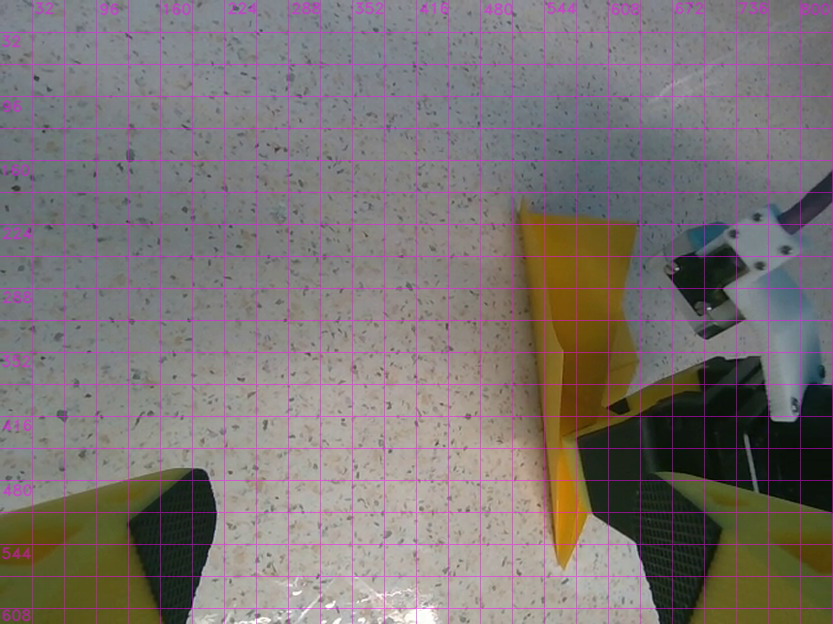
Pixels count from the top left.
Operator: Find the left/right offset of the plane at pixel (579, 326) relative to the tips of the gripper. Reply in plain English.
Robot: Compared with the fingertips, the plane at pixel (579, 326) sits off to the side by 3.7 in to the right.
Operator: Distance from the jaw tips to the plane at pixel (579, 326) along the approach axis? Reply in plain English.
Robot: Projected onto the approach axis, the distance from the fingertips to the plane at pixel (579, 326) comes to 7.9 in.
